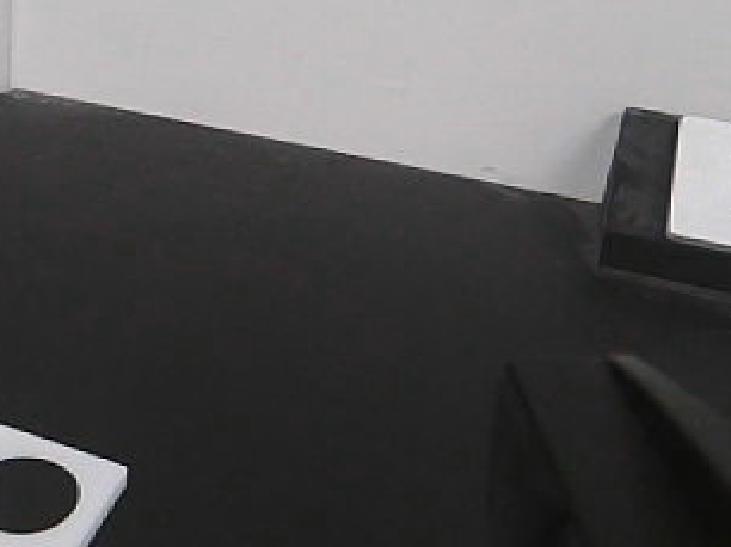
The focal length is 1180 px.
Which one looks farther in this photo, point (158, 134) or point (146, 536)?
point (158, 134)

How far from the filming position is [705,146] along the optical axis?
71.8cm

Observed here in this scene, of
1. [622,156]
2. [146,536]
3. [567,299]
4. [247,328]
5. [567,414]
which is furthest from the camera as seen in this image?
[622,156]

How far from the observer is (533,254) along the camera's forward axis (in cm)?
71.1

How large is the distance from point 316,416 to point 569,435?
433 mm

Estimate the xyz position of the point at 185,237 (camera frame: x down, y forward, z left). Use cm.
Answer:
(-2.0, 66.9, 10.2)

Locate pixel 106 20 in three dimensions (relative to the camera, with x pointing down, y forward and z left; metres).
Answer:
(-0.175, 0.794, 0.179)

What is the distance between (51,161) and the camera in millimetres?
731

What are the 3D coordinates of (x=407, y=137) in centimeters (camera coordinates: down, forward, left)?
(-9.1, 79.2, -2.8)

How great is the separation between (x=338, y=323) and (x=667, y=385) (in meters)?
0.499

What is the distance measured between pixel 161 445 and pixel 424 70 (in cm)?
35.5

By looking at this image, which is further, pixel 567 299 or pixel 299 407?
pixel 567 299

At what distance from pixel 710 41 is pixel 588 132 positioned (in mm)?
90

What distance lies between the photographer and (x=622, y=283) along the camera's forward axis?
0.696 m

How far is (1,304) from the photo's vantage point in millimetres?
580

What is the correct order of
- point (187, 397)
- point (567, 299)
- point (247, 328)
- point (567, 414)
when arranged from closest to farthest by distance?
point (567, 414) < point (187, 397) < point (247, 328) < point (567, 299)

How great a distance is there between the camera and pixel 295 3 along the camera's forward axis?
2.501 feet

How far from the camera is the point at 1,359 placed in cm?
54.1

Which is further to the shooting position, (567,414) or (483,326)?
(483,326)

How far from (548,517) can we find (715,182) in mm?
628

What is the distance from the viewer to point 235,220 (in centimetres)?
69.5

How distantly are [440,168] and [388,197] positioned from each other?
6.1 centimetres

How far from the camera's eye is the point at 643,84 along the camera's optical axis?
0.745m
